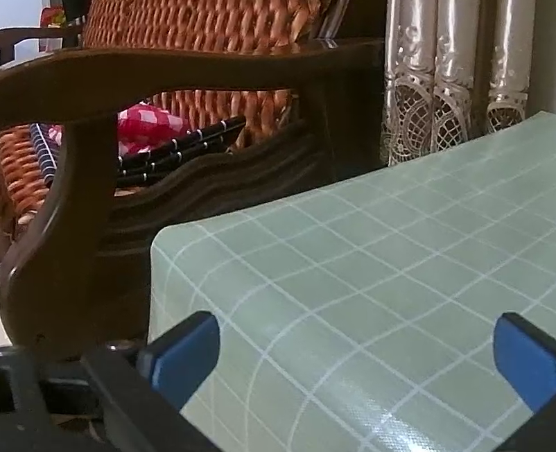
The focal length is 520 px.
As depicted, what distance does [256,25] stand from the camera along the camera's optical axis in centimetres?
85.0

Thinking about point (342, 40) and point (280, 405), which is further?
point (342, 40)

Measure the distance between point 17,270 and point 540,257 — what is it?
1.799ft

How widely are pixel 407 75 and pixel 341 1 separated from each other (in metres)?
0.166

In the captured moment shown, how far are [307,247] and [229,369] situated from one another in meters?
0.094

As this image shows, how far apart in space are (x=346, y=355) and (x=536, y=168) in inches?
11.97

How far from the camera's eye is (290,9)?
2.538ft

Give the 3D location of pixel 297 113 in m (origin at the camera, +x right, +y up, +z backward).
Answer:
(0.028, 0.169, -0.767)

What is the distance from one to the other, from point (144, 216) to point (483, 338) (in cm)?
49.3

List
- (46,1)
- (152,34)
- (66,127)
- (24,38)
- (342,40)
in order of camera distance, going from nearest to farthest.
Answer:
(66,127)
(342,40)
(152,34)
(24,38)
(46,1)

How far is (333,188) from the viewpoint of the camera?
40.6 cm

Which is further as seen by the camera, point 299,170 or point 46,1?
point 46,1

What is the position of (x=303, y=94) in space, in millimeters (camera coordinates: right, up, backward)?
(36, 193, -749)

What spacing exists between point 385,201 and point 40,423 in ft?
1.105

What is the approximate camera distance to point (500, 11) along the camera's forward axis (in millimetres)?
566

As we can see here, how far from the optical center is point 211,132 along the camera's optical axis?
2.599 feet

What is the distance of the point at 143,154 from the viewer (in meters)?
0.732

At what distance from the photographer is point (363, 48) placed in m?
0.692

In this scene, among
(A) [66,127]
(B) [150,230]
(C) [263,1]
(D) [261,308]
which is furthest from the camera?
(C) [263,1]

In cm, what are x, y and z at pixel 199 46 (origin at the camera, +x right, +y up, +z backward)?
(-17.2, 36.9, -102.8)

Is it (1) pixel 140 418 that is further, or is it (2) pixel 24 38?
(2) pixel 24 38

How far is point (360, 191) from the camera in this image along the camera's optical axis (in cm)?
39.8

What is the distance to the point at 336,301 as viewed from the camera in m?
0.273
